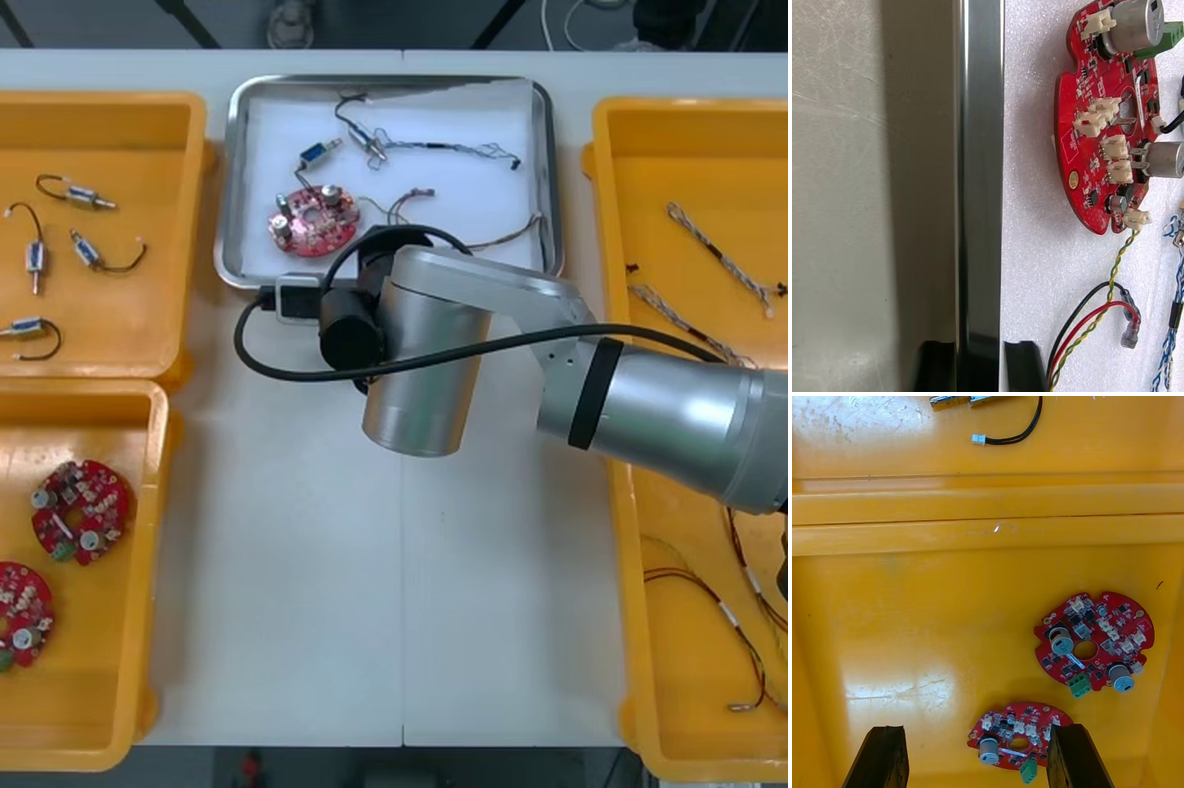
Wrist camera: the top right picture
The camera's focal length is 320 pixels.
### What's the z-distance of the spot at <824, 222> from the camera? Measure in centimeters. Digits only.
9

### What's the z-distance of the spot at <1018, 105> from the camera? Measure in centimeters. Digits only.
14

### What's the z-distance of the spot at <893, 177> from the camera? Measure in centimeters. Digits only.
10

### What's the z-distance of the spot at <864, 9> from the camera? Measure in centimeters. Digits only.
8

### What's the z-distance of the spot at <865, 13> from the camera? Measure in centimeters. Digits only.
8

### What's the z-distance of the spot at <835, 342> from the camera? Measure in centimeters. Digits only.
9

